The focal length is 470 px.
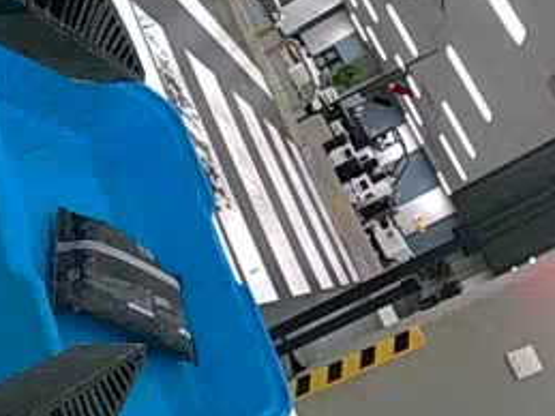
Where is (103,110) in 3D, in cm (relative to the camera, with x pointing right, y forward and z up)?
(-15.6, 43.5, 8.9)

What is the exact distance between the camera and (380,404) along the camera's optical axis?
2.291 metres

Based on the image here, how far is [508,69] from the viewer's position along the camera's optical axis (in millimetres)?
4832

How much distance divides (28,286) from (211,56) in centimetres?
474.8

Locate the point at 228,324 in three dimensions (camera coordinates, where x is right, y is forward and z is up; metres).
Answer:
(-0.043, 0.422, -0.105)

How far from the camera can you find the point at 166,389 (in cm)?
38.6

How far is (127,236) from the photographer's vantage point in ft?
1.231

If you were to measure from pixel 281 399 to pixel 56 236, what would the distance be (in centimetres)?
22.2

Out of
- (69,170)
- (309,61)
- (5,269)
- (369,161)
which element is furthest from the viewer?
(369,161)

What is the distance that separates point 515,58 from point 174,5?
3393 mm

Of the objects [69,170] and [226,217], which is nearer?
[69,170]

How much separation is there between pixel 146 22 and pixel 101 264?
3.455m

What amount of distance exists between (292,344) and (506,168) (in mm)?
1455

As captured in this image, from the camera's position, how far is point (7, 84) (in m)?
0.360

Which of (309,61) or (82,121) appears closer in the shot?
(82,121)

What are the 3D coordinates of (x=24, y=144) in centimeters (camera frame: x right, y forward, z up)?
(-19.3, 37.2, 4.9)

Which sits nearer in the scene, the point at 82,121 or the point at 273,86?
the point at 82,121

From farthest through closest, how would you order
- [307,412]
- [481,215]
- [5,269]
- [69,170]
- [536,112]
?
[536,112] → [307,412] → [481,215] → [69,170] → [5,269]

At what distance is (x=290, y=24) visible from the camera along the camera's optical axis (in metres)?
8.331

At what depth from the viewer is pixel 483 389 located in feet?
7.030

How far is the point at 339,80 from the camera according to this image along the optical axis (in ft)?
26.985

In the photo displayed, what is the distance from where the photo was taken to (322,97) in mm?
8352

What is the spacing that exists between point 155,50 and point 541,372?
299.4 centimetres
